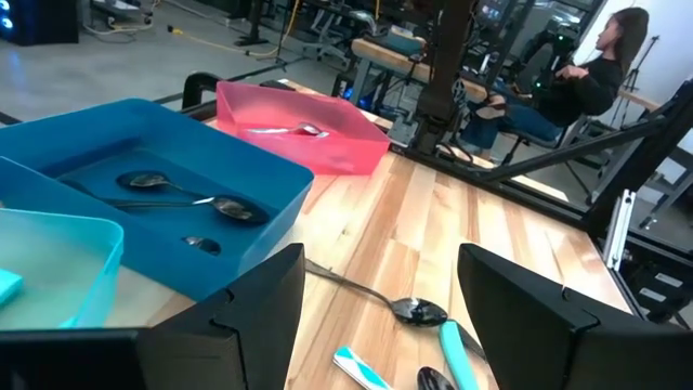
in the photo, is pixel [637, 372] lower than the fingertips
Yes.
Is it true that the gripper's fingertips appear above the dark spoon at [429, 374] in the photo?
Yes.
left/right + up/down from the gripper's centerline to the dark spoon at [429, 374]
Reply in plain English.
You'd go 0.055 meters to the right and 0.180 meters down.
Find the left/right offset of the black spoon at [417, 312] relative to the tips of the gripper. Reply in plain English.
Roughly 0.057 meters to the right.
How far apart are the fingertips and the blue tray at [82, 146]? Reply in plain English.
It measures 0.424 meters.
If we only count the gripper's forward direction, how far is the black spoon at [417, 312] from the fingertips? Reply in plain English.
About 0.198 meters, forward only.
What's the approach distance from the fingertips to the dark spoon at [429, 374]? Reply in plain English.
Still 0.126 meters.
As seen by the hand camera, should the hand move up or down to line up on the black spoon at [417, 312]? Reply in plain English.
Should be down.
